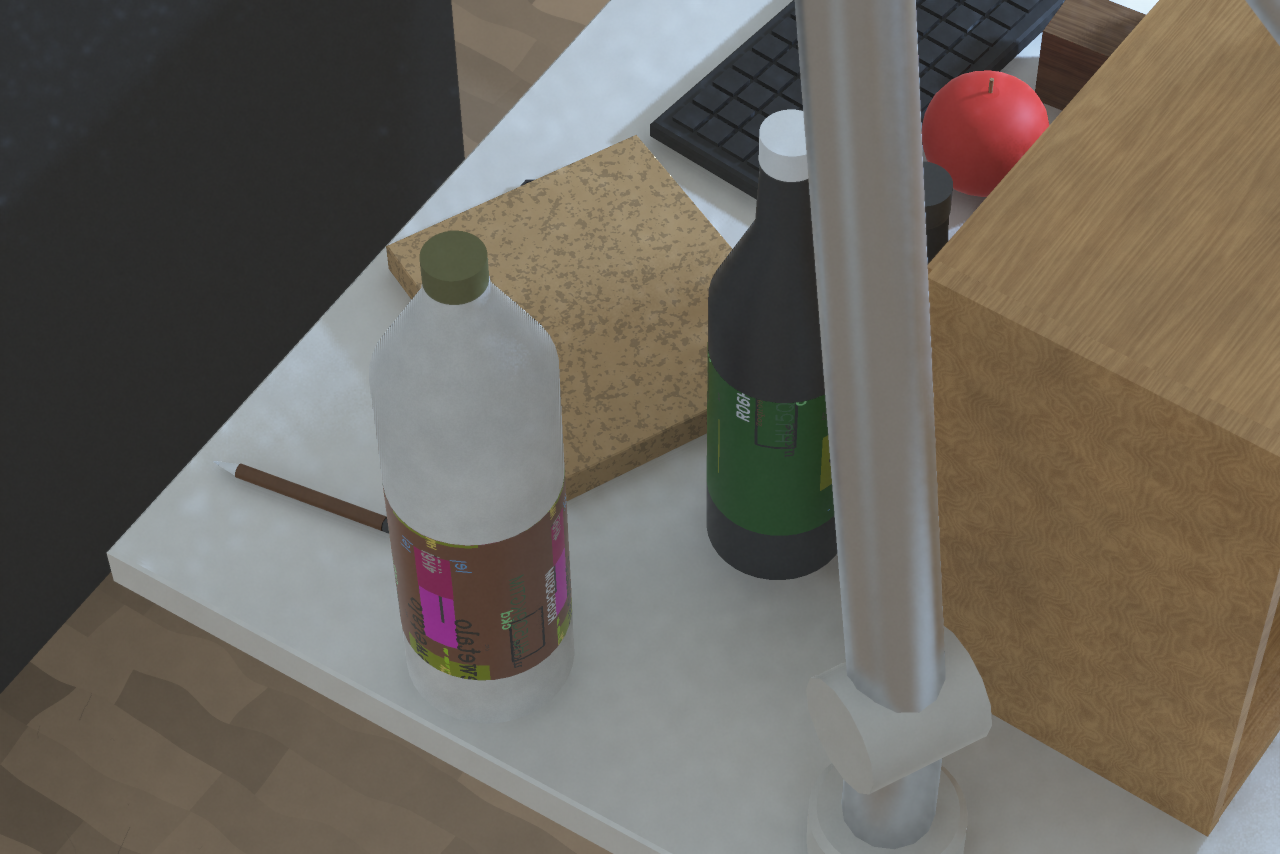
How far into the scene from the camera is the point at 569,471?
159.4cm

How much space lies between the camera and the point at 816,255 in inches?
46.64

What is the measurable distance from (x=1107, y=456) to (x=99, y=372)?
109.4 cm

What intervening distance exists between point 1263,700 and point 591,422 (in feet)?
1.27

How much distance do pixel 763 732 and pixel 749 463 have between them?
13.9cm

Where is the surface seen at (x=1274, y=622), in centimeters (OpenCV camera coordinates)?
(33.0, 10.2, 154.0)

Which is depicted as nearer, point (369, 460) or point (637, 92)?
point (369, 460)

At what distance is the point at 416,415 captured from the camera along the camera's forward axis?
4.389 ft

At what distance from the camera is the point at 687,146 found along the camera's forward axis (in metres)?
1.76

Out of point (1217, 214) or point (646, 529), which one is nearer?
point (1217, 214)

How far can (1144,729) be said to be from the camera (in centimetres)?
144.4

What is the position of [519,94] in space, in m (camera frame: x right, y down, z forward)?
(-0.110, -0.302, 2.693)

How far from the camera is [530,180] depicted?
1750mm

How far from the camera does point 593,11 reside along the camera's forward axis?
2759 mm

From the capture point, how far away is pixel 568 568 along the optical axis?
147.9cm

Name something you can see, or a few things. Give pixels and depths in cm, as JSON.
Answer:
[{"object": "pen", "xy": [307, 495], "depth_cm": 160.4}]

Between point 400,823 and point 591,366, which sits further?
point 400,823

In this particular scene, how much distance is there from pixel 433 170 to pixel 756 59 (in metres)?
0.81
